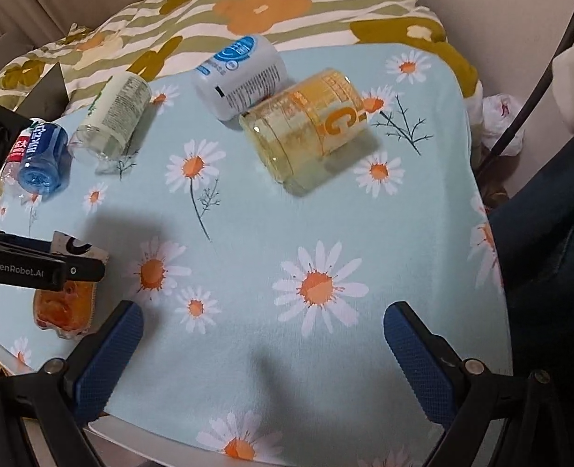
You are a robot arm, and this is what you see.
How far does pixel (276, 151) lie from the point of view of this shot? Report lengths in m.
Answer: 0.185 m
From this vantage point, how far off is pixel (199, 411)? Report lengths in m.
Answer: 0.173 m
Find the distance between pixel (378, 255) and the camera. Report lengths in m.
Answer: 0.193 m
Is pixel (282, 432) nearer to the point the photo was taken from than pixel (342, 1)? Yes or no?
Answer: yes
Tell me the distance from the viewpoint to pixel (110, 125). Report lengths in m.
Answer: 0.238 m
quick q: pixel (298, 190) under 0.4 m from the cam? Yes or no?
Answer: yes
